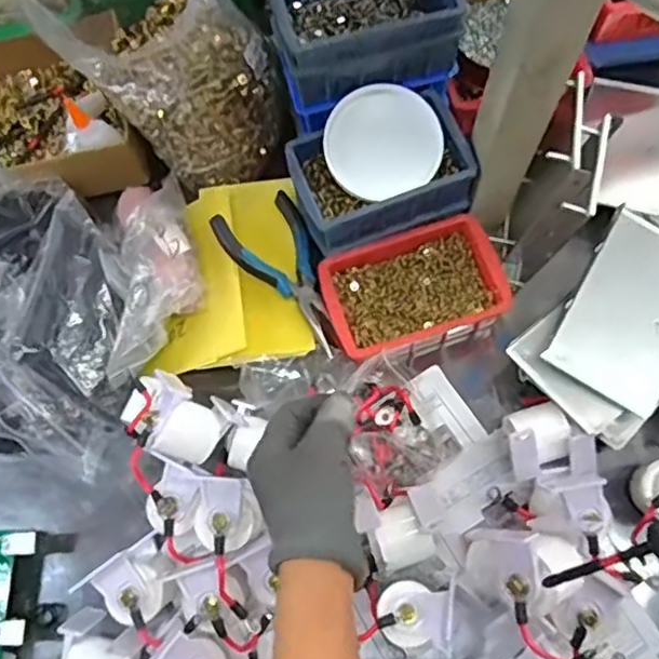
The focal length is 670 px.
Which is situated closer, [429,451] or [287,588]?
[287,588]

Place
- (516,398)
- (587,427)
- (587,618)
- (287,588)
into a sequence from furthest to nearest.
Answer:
(516,398), (587,427), (587,618), (287,588)

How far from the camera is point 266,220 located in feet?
2.038

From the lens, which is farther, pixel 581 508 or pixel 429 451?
pixel 429 451

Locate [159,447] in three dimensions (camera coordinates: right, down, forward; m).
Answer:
(-0.134, 0.093, 0.526)

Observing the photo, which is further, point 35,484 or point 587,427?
point 35,484

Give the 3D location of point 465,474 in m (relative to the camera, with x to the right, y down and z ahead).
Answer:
(0.114, 0.123, 0.571)

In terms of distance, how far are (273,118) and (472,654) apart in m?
0.499

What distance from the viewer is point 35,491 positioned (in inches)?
23.41

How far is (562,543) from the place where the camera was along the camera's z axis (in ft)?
1.513

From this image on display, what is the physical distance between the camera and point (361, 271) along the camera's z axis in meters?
0.607

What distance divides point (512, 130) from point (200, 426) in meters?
0.335

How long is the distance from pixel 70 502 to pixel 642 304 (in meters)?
0.510

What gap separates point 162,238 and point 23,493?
26.0 centimetres

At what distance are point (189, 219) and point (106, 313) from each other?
0.116 meters

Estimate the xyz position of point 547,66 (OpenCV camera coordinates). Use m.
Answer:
(0.141, -0.171, 0.436)

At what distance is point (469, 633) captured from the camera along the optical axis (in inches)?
20.68

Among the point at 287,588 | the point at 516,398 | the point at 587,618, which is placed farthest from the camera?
the point at 516,398

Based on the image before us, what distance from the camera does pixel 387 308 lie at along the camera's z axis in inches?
23.64

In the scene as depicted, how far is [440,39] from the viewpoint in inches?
21.47

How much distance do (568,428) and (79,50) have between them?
0.529 metres

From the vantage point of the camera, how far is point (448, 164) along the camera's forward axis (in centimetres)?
58.2

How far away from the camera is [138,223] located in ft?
1.862
